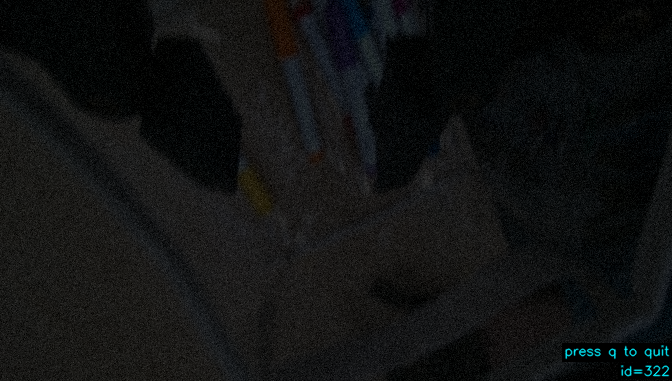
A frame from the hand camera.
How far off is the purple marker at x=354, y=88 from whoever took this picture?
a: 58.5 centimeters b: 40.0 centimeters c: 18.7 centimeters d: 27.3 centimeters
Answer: d: 27.3 centimeters
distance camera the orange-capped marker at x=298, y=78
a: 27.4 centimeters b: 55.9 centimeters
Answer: a: 27.4 centimeters
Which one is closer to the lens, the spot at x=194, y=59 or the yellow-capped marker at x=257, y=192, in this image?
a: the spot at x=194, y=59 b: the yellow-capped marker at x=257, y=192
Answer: a: the spot at x=194, y=59
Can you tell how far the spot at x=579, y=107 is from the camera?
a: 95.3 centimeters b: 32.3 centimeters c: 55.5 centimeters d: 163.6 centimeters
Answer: b: 32.3 centimeters
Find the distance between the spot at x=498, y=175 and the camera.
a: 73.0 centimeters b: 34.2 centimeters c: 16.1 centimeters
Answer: b: 34.2 centimeters
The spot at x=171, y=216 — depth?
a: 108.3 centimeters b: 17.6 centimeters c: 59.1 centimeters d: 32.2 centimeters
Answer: d: 32.2 centimeters
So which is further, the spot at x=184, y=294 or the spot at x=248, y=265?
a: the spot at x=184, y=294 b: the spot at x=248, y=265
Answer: b: the spot at x=248, y=265
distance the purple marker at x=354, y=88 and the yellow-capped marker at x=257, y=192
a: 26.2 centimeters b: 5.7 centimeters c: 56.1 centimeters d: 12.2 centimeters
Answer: d: 12.2 centimeters
